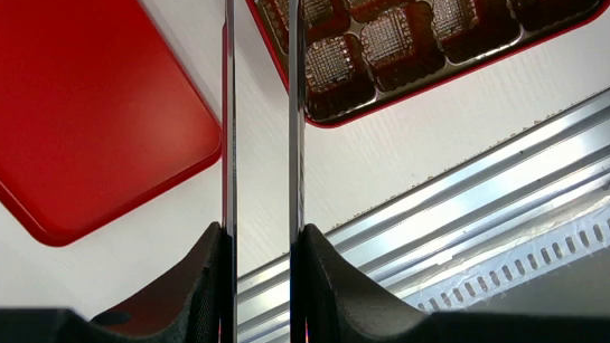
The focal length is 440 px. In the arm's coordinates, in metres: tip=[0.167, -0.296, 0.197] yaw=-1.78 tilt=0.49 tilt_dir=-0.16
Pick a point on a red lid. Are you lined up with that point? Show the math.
Red lid: at (49, 79)
Spot straight below the gripper: (271, 111)
Gap right in the picture: about -0.158 m
Gap up in the picture: about 0.022 m
Picture right, in the arm's axes = (cos(yaw), sin(yaw)) = (cos(-1.78), sin(-1.78)) = (-0.208, -0.978)
Picture up, in the arm's axes = (-sin(yaw), cos(yaw)) = (0.978, -0.208)
Move = gap right * picture right + gap up * picture up = -0.158 * (-0.208, -0.978) + 0.022 * (0.978, -0.208) = (0.054, 0.150) m
Target = tip + move = (0.167, -0.296) + (0.054, 0.150) = (0.221, -0.146) m
Distance to move = sqrt(0.054^2 + 0.150^2) = 0.159 m
Lined up (within 0.02 m)? 0.159 >= 0.02, so no
